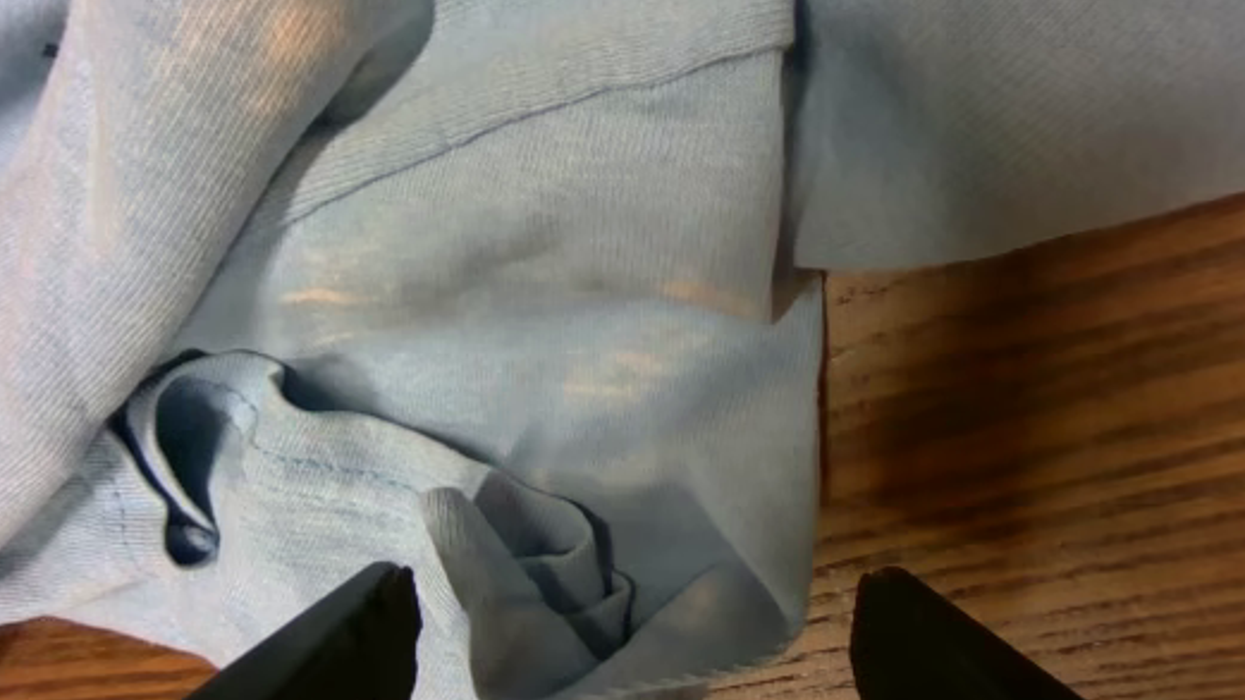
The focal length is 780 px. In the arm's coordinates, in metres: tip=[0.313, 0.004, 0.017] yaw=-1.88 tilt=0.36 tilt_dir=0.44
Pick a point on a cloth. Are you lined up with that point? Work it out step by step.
Cloth: at (371, 173)
Spot straight below the gripper: (661, 546)
Gap right in the picture: about -0.033 m
Gap up in the picture: about 0.052 m
Picture right, in the arm's axes = (cos(yaw), sin(yaw)) = (cos(-1.88), sin(-1.88)) = (-0.304, -0.953)
Picture up, in the arm's axes = (-sin(yaw), cos(yaw)) = (0.953, -0.304)
Move = gap right * picture right + gap up * picture up = -0.033 * (-0.304, -0.953) + 0.052 * (0.953, -0.304) = (0.060, 0.016) m
Goal = tip + move = (0.313, 0.004) + (0.060, 0.016) = (0.373, 0.020) m
Length of the move = sqrt(0.060^2 + 0.016^2) = 0.062 m
Lined up (within 0.02 m)? 0.062 >= 0.02, so no
